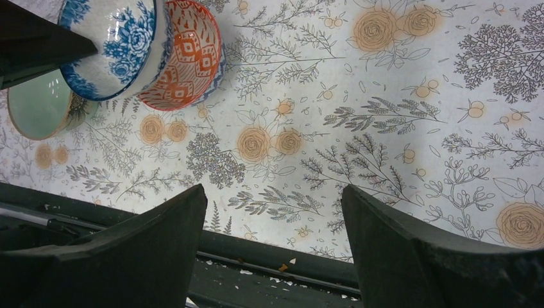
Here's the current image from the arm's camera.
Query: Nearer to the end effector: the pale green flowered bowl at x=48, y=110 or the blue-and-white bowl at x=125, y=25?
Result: the blue-and-white bowl
